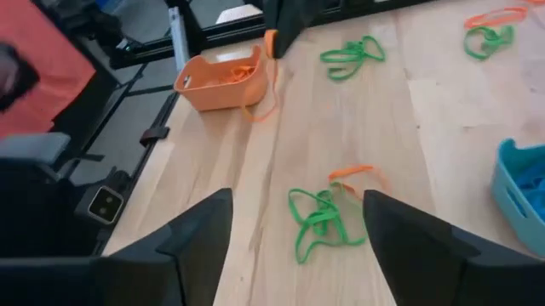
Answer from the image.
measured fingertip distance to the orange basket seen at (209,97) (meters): 0.388
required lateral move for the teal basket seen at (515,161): right
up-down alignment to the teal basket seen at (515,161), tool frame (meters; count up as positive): -0.041
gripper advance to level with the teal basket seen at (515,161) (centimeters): 14.4
